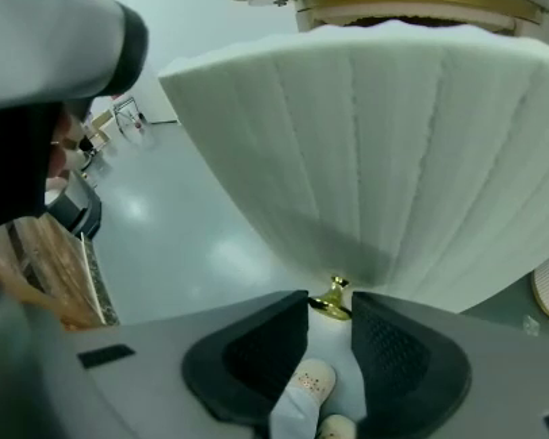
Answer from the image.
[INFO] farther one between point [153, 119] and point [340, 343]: point [153, 119]
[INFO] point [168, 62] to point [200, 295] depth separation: 62.2 centimetres
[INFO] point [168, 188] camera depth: 148.2 centimetres
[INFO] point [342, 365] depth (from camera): 52.9 centimetres
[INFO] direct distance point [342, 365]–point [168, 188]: 150.1 centimetres
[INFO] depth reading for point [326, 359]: 55.4 centimetres
